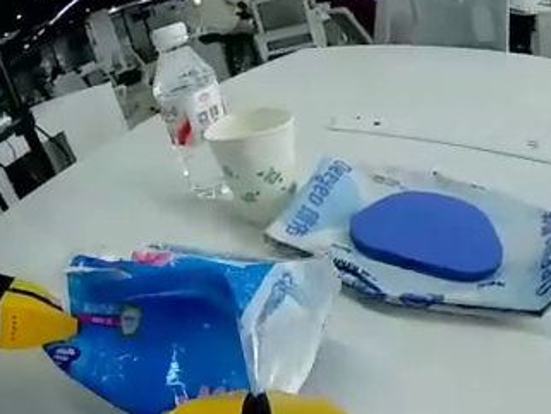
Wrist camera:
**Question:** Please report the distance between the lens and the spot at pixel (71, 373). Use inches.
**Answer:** About 5.8 in.

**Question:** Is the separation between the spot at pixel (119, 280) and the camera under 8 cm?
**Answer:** Nope.

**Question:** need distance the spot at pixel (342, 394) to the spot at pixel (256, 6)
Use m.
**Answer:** About 3.018 m.

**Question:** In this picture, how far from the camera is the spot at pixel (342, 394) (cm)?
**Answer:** About 17.1 cm.

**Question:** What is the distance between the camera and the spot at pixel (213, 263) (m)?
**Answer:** About 0.144 m.

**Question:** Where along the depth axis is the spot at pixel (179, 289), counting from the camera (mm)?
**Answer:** About 144 mm.

